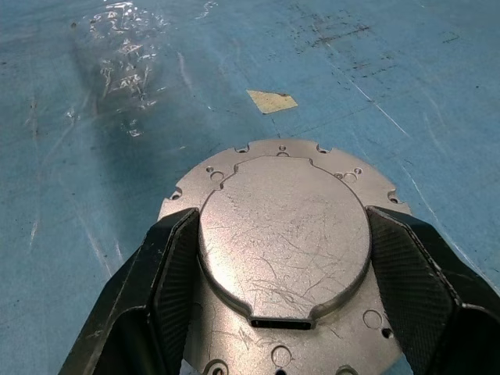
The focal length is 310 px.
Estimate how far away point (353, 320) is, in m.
0.082
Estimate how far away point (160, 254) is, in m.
0.073
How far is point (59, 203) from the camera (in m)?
0.165
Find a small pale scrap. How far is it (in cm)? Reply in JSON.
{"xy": [268, 101], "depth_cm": 20.8}
